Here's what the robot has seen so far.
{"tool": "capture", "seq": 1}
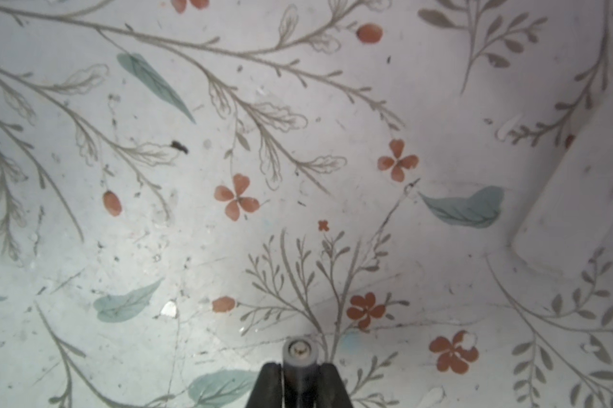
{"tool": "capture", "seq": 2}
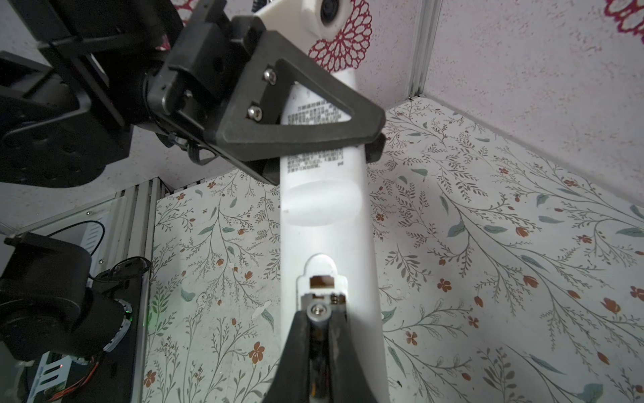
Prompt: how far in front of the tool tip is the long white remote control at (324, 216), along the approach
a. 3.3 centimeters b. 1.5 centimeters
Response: a

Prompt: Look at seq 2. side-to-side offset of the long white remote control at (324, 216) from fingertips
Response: right by 0.4 centimeters

